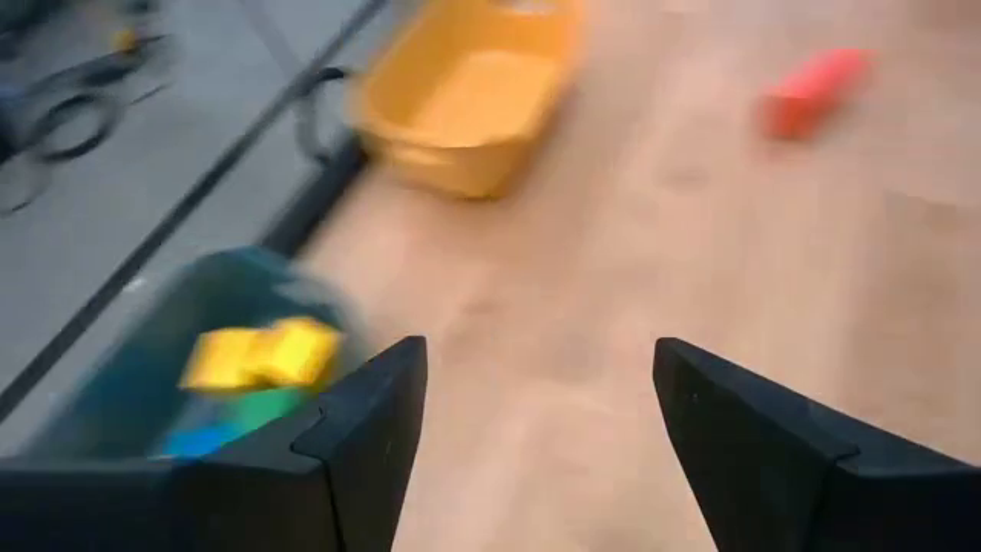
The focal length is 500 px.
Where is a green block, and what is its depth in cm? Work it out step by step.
Pixel: (261, 407)
Opposite edges: (232, 420), (295, 390)
Apparent size = √((295 − 232)² + (420 − 390)²) = 70 px
Real size ≈ 3.0 cm
Depth = focal length × real size / apparent size = 500 × 3.0 / 70 = 21.4 cm
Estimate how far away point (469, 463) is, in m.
0.237
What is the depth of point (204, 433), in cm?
22.6
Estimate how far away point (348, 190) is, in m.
0.329
